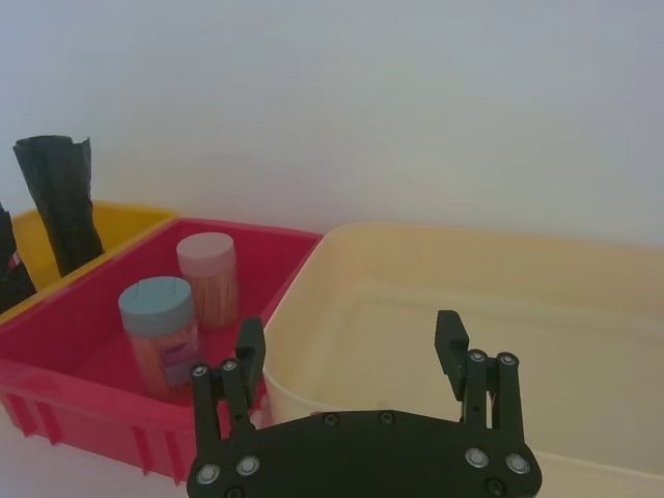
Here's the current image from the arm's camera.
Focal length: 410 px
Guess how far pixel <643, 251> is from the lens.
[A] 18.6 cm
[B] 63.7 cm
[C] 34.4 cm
C
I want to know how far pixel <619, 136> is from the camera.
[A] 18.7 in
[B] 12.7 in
B
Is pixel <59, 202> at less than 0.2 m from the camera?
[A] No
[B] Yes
A
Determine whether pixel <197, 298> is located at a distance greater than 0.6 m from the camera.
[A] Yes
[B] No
B
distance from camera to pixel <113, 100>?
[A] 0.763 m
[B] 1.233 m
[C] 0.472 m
C
